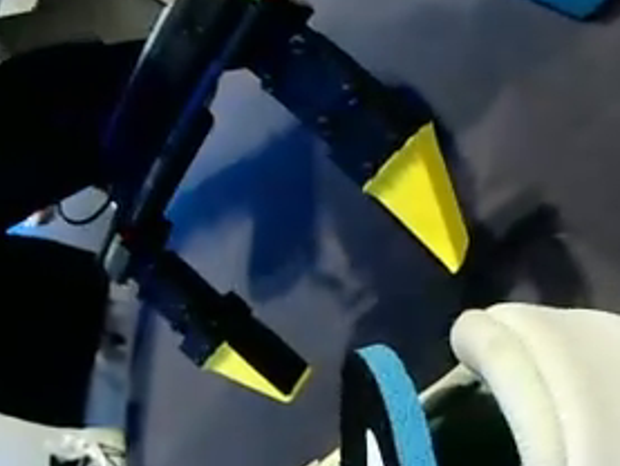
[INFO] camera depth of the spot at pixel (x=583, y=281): 169 millimetres
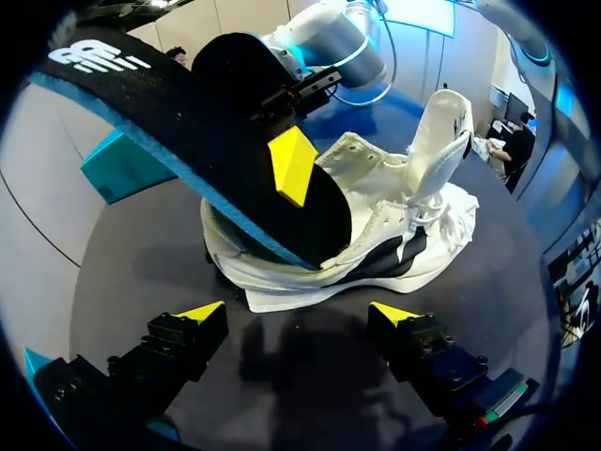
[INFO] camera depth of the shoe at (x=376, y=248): 127 millimetres
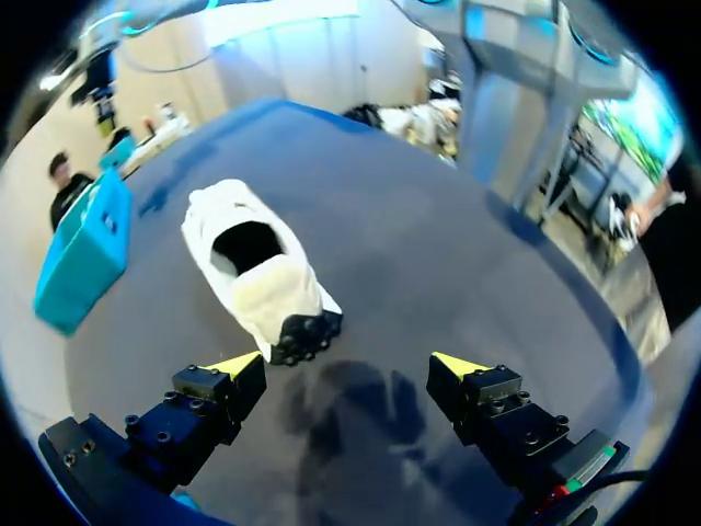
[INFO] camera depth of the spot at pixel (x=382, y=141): 444 millimetres
